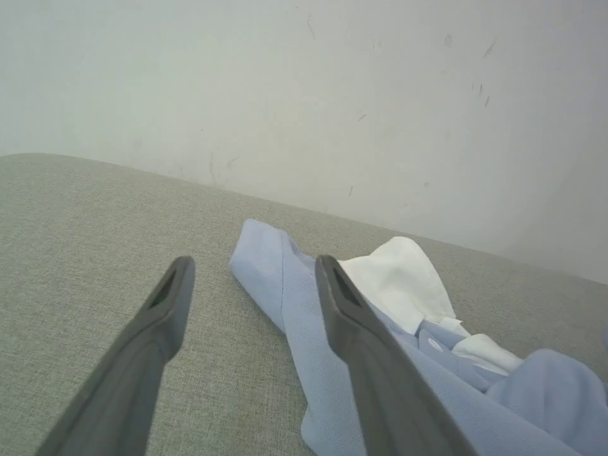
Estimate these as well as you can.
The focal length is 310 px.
Judging by eye, the shirt at [305, 329] is 7.4 inches from the camera.
From the camera's viewpoint, the closer of pixel [564, 196] and pixel [352, 71] is pixel [352, 71].
The range from the camera to pixel [31, 291] is 7.8 inches.
Comparing how far pixel [447, 33] and pixel [94, 297] are from the camera, the nearer is pixel [94, 297].
Pixel [195, 376] lies at roughly 7.2 inches from the camera.
The range from the camera to pixel [575, 21] is 17.8 inches.
A string stretched from the shirt at [305, 329] to pixel [31, 291] would measure 7.6 inches.
The distance of pixel [352, 71] from pixel [447, 33] is about 5.5 inches.
